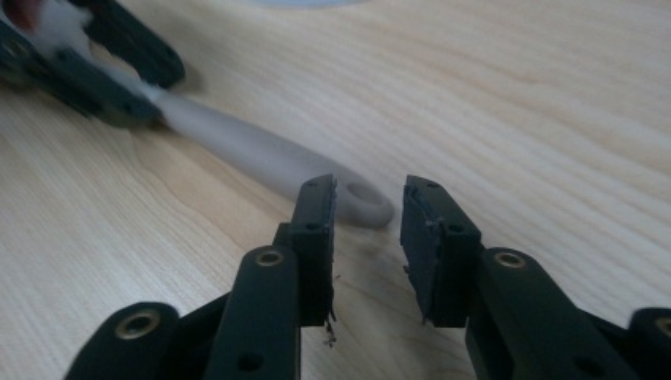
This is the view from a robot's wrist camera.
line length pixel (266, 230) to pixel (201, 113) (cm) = 6.2
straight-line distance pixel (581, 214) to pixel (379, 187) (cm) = 7.5
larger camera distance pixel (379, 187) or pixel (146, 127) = pixel (146, 127)
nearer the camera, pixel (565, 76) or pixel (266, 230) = pixel (266, 230)
